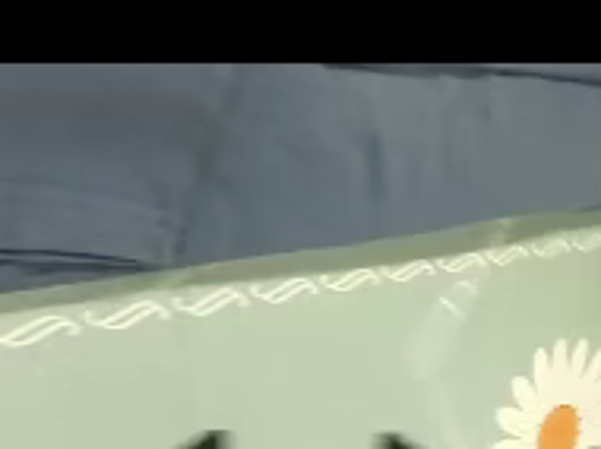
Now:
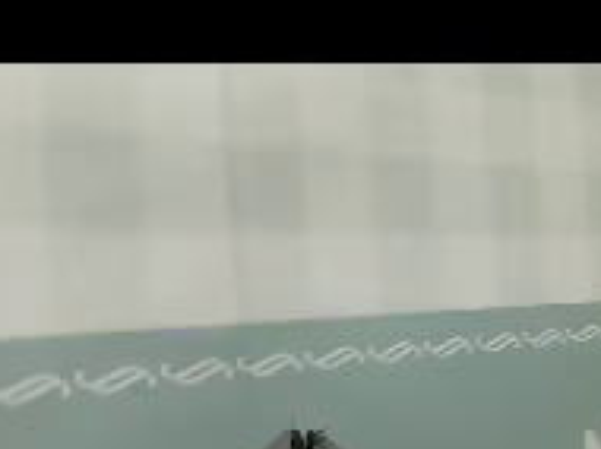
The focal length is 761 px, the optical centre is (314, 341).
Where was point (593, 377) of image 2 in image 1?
[552, 293]
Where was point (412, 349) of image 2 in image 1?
[370, 274]
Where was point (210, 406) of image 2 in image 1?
[143, 352]
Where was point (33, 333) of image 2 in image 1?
out of view
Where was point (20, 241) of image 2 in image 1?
out of view
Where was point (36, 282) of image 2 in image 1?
out of view
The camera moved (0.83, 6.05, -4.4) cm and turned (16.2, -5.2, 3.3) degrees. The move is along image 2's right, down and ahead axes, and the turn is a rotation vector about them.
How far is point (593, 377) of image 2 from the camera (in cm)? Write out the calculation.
In image 1: (552, 293)
Lens distortion: small
Corrected for the turn = (552, 293) rotated by (-16.2, 5.2, -3.3) degrees = (639, 496)
Shift in y = 496 - 377 = 119 px
Pixels from centre = 496 - 341 = 155 px
Depth = (focal length * move down - pixels from centre * move ahead) / shift = (761 * 6.05 - 155 * (-4.4)) / 119 = (4604.05 - (-682)) / 119 = 5286.05 / 119 = 44.4 cm
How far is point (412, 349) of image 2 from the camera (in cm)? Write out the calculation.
In image 1: (370, 274)
Lens distortion: small
Corrected for the turn = (370, 274) rotated by (-16.2, 5.2, -3.3) degrees = (444, 486)
Shift in y = 486 - 349 = 137 px
Pixels from centre = 486 - 341 = 145 px
Depth = (focal length * move down - pixels from centre * move ahead) / shift = (761 * 6.05 - 145 * (-4.4)) / 137 = (4604.05 - (-638)) / 137 = 5242.05 / 137 = 38.3 cm
